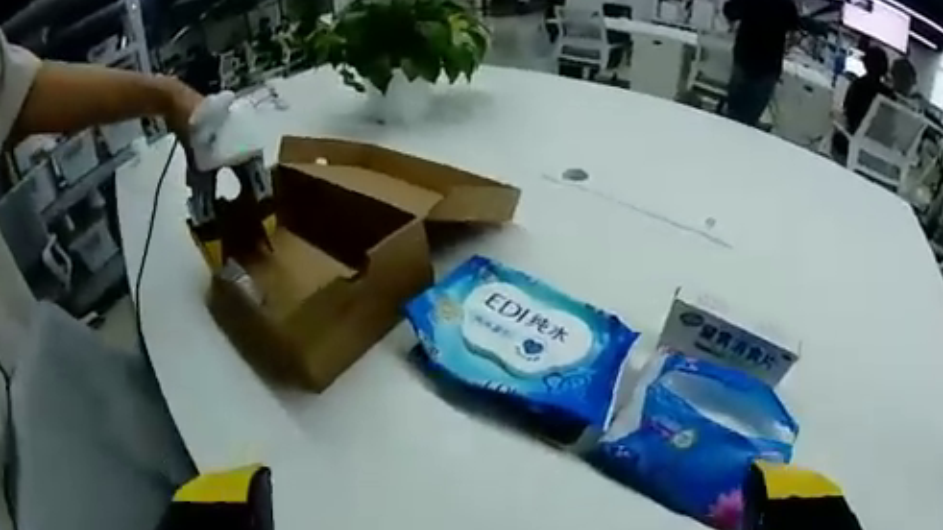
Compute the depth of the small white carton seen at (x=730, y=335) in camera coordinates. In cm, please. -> 28.4 cm
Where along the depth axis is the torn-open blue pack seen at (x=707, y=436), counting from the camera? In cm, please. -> 21.7 cm
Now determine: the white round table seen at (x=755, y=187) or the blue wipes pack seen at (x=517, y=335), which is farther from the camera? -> The white round table
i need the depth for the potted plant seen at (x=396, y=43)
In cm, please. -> 64.2 cm
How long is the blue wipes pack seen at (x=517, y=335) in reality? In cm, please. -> 17.3 cm
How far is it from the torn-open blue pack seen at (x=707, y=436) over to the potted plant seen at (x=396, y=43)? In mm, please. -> 783 mm
